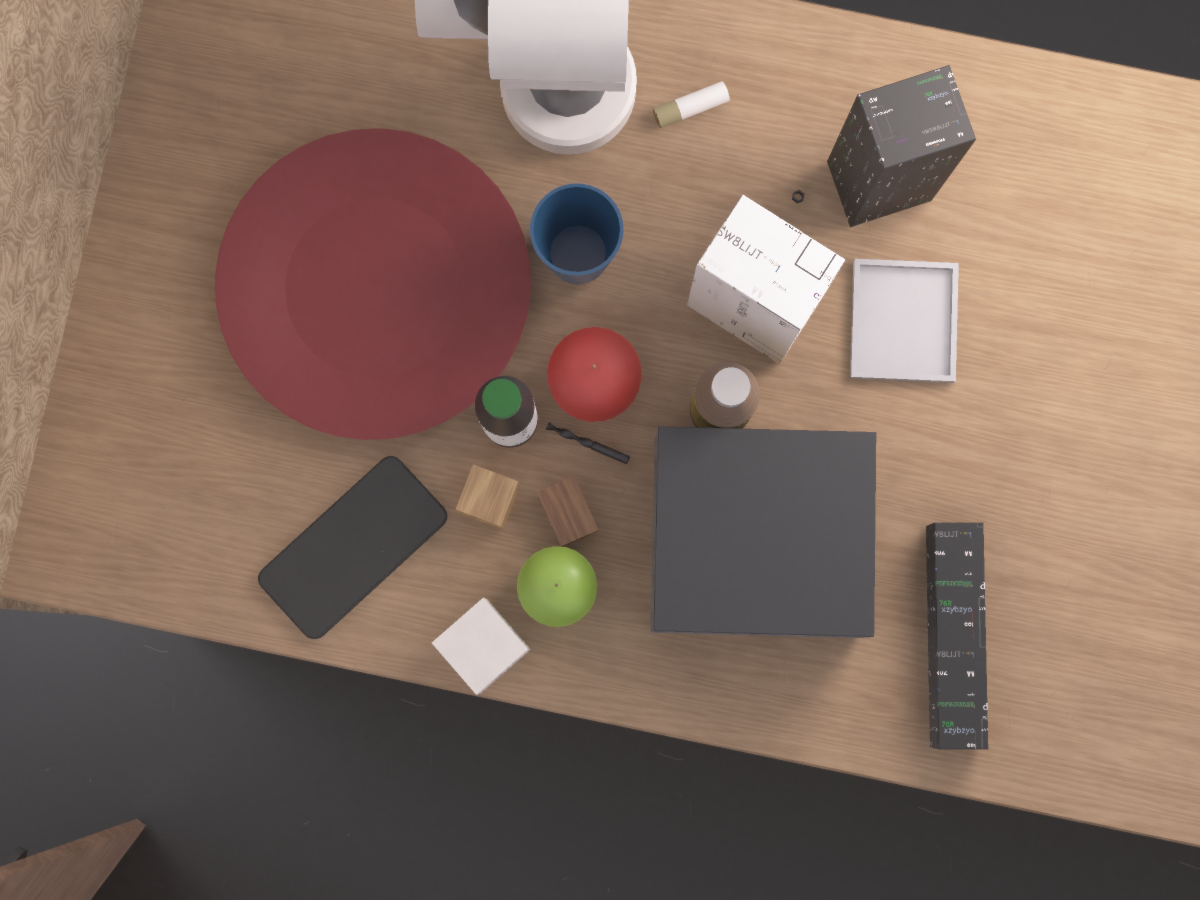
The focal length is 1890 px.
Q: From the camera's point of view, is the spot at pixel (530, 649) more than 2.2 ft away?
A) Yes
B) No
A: A
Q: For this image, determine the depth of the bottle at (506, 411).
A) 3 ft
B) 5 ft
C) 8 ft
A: B
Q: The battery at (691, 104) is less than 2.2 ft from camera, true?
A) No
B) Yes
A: A
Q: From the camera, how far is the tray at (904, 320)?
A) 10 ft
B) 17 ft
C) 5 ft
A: C
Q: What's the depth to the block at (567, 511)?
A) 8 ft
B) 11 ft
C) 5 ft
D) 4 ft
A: C
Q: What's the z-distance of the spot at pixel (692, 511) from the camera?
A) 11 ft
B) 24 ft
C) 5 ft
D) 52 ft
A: C
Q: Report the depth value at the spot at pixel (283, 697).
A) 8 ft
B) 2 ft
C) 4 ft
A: A
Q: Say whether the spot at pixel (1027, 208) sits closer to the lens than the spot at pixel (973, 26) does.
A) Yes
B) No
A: A
